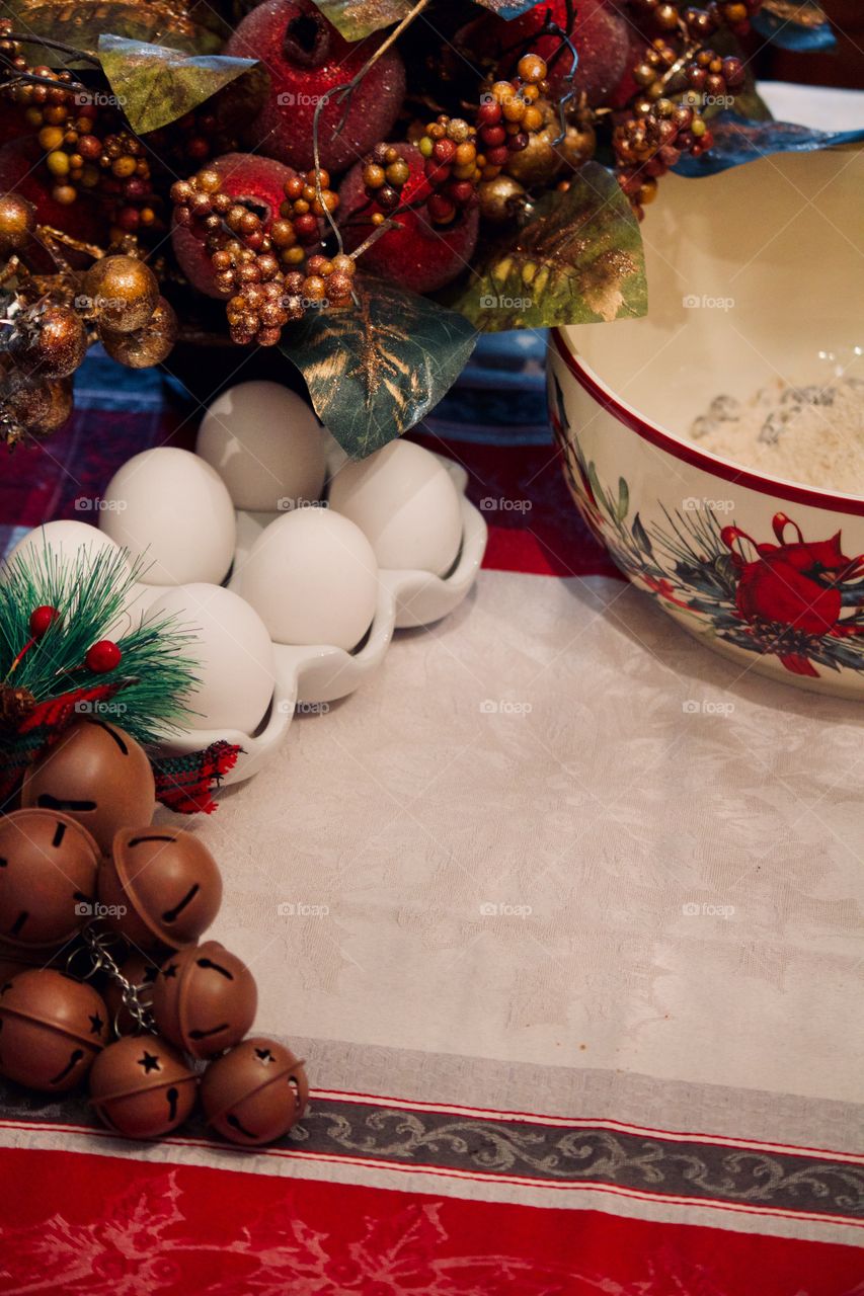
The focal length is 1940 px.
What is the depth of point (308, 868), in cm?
60.8
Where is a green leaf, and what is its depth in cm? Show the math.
Pixel: (563, 263)
Opposite edges: (472, 323), (633, 217)
Span in the image = √((633 − 472)² + (323 − 217)²) = 193 px
Real span ≈ 6.4 cm
Distance from the camera = focal length × real span / span in the image = 1940 × 6.4 / 193 = 64.3 cm
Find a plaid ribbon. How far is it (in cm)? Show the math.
Pixel: (193, 778)
Opposite edges: (158, 800), (240, 746)
Span in the image = √((240 − 158)² + (800 − 746)²) = 98 px
Real span ≈ 3.0 cm
Distance from the camera = focal length × real span / span in the image = 1940 × 3.0 / 98 = 59.4 cm
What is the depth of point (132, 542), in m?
0.63
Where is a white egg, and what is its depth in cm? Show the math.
Pixel: (222, 655)
Opposite edges: (194, 584), (253, 732)
Span in the image = √((253 − 194)² + (732 − 584)²) = 159 px
Real span ≈ 5.0 cm
Distance from the camera = focal length × real span / span in the image = 1940 × 5.0 / 159 = 61.0 cm
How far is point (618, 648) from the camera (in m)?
0.68
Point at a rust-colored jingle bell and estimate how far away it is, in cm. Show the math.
Pixel: (93, 781)
Opposite edges: (32, 764), (155, 797)
Span in the image = √((155 − 32)² + (797 − 764)²) = 127 px
Real span ≈ 3.6 cm
Distance from the camera = focal length × real span / span in the image = 1940 × 3.6 / 127 = 55.0 cm
